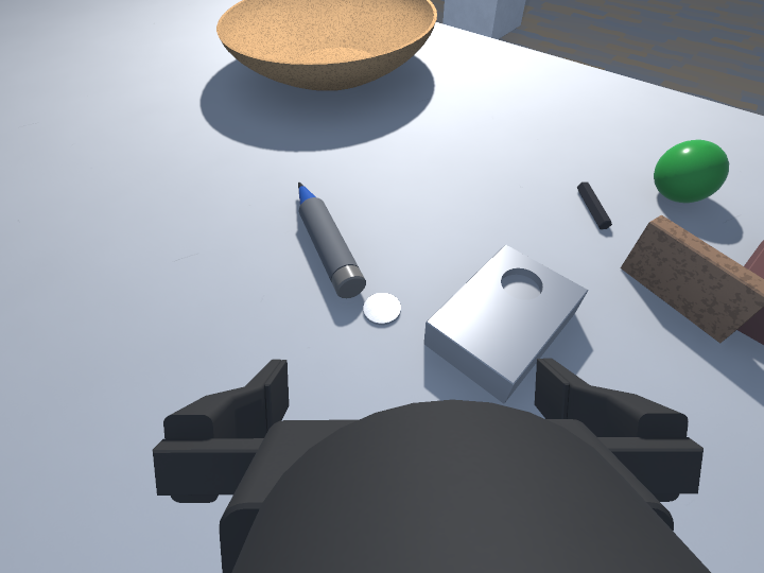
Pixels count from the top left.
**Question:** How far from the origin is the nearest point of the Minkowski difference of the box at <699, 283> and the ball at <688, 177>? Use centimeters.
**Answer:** 6 centimetres

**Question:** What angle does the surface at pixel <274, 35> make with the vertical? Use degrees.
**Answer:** 54°

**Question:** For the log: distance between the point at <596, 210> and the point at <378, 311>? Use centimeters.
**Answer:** 16 centimetres

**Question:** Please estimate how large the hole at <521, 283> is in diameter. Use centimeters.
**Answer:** 2 centimetres

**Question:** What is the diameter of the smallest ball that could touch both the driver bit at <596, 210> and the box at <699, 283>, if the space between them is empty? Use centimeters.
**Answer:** 3 centimetres

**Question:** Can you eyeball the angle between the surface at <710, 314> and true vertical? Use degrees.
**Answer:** 0°

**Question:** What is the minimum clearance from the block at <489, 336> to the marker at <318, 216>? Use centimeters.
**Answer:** 5 centimetres

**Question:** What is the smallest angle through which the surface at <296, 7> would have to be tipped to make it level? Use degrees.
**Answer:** 47°

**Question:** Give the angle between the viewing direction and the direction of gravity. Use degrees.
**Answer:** 39°

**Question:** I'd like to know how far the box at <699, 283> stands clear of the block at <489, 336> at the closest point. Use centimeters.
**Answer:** 5 centimetres

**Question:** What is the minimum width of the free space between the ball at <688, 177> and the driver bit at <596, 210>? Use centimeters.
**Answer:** 4 centimetres

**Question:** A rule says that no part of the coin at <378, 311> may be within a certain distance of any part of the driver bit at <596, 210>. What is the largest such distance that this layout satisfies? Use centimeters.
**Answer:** 14 centimetres

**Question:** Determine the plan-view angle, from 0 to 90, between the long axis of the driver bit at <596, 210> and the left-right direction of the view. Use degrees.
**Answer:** 86°

